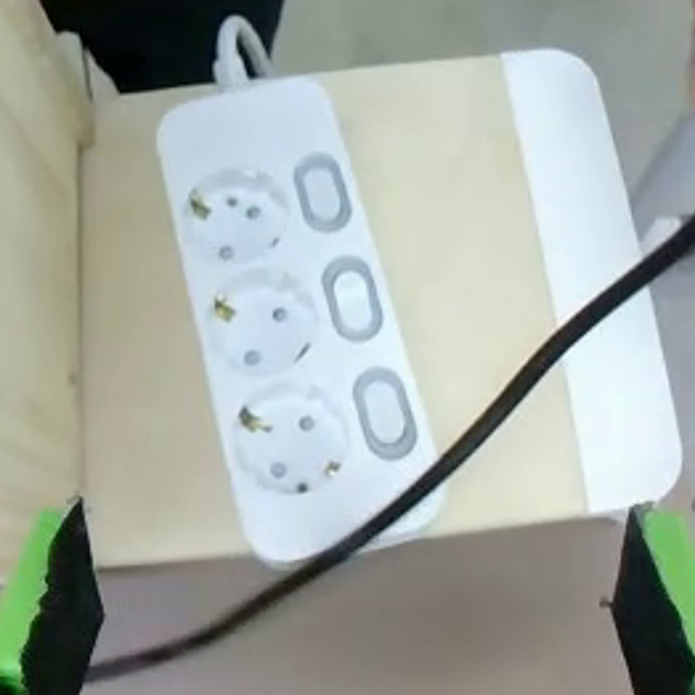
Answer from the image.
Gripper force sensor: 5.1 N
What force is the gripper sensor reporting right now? 5.1 N
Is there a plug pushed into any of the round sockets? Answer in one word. No
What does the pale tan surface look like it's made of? Light-coloured wood
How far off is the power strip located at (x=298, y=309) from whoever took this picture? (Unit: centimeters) roughly 33.2 cm
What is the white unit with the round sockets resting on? It is resting on a pale wooden surface.
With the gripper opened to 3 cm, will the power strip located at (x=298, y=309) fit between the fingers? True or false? false
